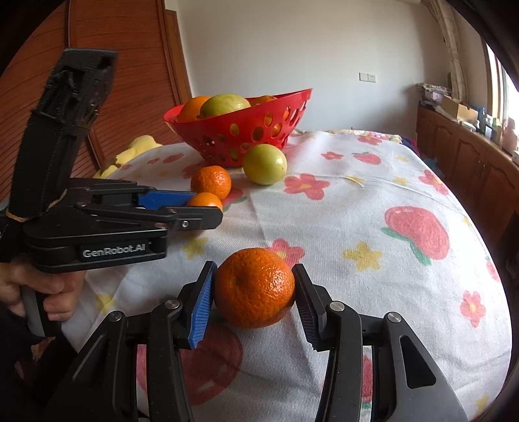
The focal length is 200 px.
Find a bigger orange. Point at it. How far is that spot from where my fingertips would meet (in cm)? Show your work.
Where the fingertips would meet: at (256, 270), depth ≈ 12.9 cm
Bigger orange: at (255, 287), depth ≈ 9.1 cm
Forward = object depth - fingertip depth = 9.1 - 12.9 = -3.8 cm
Right of the fingertips ≈ -0.1 cm
Down from the fingertips ≈ -0.2 cm
Total distance = sqrt(forward^2 + right^2 + down^2) = sqrt((-3.8)^2 + (-0.1)^2 + (-0.2)^2) = 3.8 cm
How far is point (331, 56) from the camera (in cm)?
136.9
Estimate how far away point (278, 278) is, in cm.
9.5
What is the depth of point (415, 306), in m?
0.093
